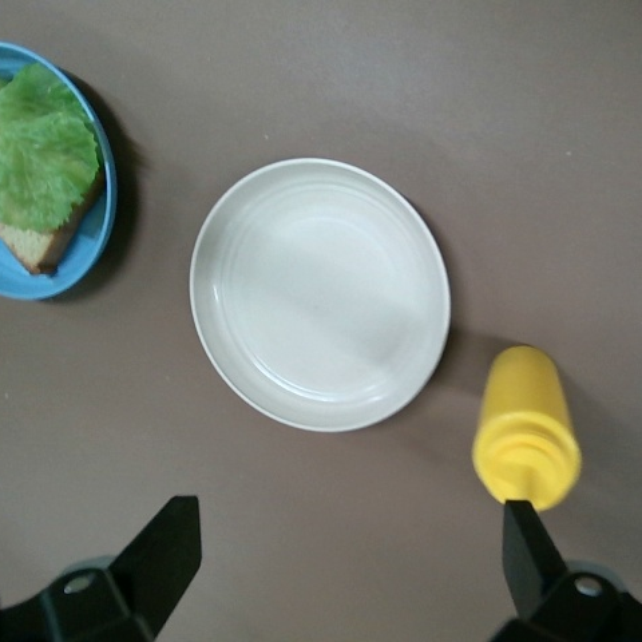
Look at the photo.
Does moving the bread at [38, 250] to the image centre require increasing its x-coordinate?
(1) yes (2) no
1
If the only one of the yellow squeeze bottle at [526, 454] and the bread at [38, 250] left unmoved is the one nearest the lens, is the bread at [38, 250] left unmoved?
(1) no (2) yes
1
Imagine showing someone this image flipped left-to-right; which object would they see farther right, the yellow squeeze bottle at [526, 454] or the bread at [38, 250]?
(1) the bread (2) the yellow squeeze bottle
1
Suppose a laser rangefinder on the camera measures both. Which reflection returns later, the yellow squeeze bottle at [526, 454] or the bread at [38, 250]?
(1) the yellow squeeze bottle (2) the bread
2
If you rotated this photo by 180 degrees, would the yellow squeeze bottle at [526, 454] be the lower of the two, compared with the bread at [38, 250]?
(1) yes (2) no
2
If you kept only the pixel columns with index above width / 2, would the yellow squeeze bottle at [526, 454] still be visible?
(1) no (2) yes
2
